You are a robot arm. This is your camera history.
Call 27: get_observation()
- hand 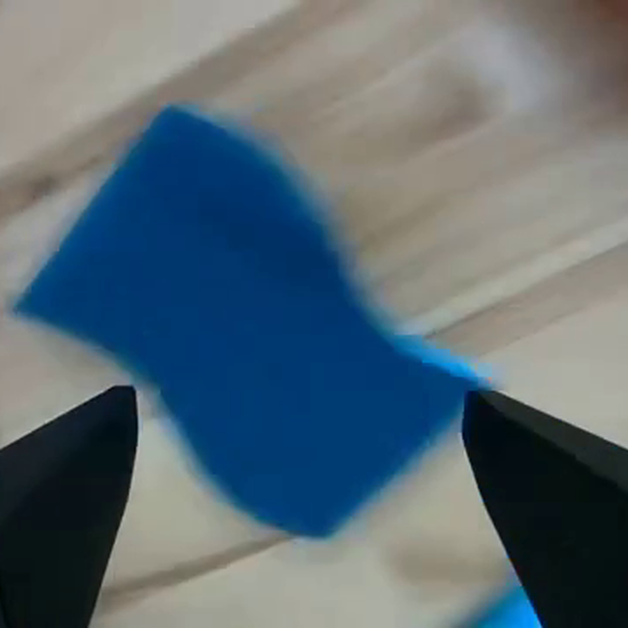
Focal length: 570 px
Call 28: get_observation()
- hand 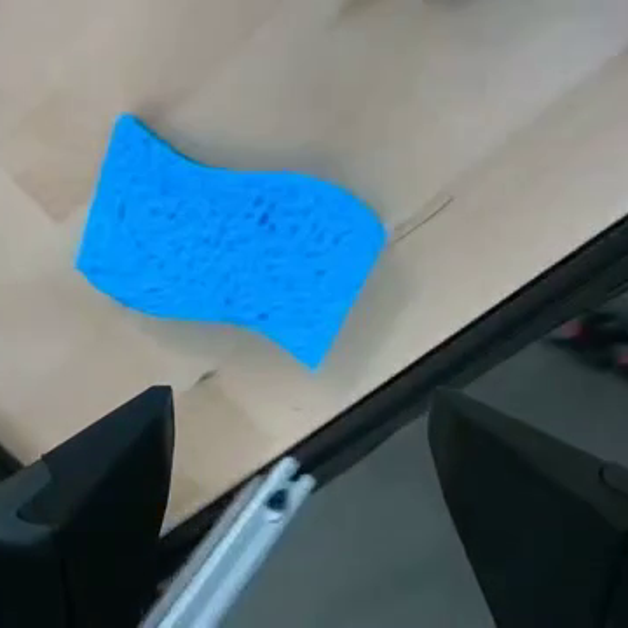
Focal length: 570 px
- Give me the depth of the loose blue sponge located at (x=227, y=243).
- 21.8 cm.
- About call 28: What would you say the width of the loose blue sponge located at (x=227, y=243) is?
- 6.1 cm.
